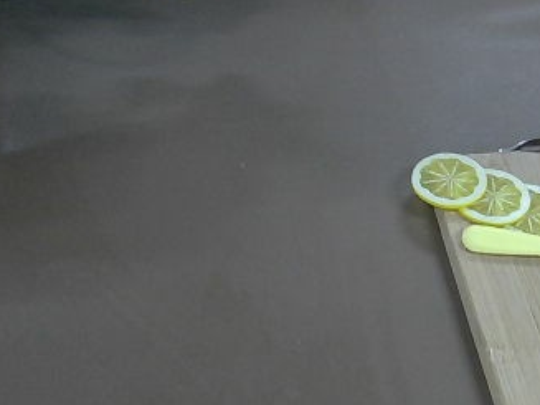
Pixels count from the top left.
**Question:** the surface at (511, 366) further from lens than the surface at (487, 57)
**Answer:** no

**Question:** the surface at (355, 181) further from lens than the surface at (175, 25)
**Answer:** no

**Question:** the surface at (4, 138) further from lens than the surface at (147, 402)
**Answer:** yes

**Question:** If I drew a straight line from the surface at (511, 366) to the surface at (436, 395), how long would it be? A rough figure will do. Answer in a sentence.
**Answer:** The surface at (511, 366) and the surface at (436, 395) are 54 millimetres apart.

**Question:** Estimate the distance from the camera to the surface at (436, 395). A rough figure will do. Answer in a sentence.
**Answer:** The camera's distance to the surface at (436, 395) comes out to 496 millimetres.

**Question:** Measure how far the surface at (147, 402) and the surface at (175, 25) are from each other. A rough figure will do. Answer in a sentence.
**Answer:** The estimated distance from the surface at (175, 25) to the surface at (147, 402) is 390 millimetres.

